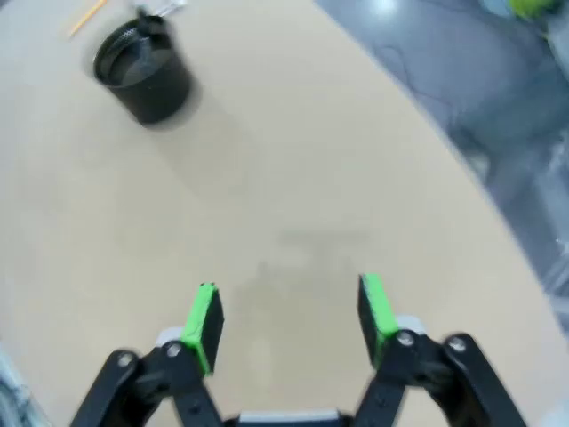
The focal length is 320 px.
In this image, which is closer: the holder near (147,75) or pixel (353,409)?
The holder near (147,75)
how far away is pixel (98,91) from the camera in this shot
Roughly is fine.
327 mm
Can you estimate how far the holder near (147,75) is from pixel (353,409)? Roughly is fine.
362 mm
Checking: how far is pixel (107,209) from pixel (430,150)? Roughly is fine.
346 mm
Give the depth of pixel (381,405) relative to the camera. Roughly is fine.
73 mm
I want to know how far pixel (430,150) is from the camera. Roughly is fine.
309 mm
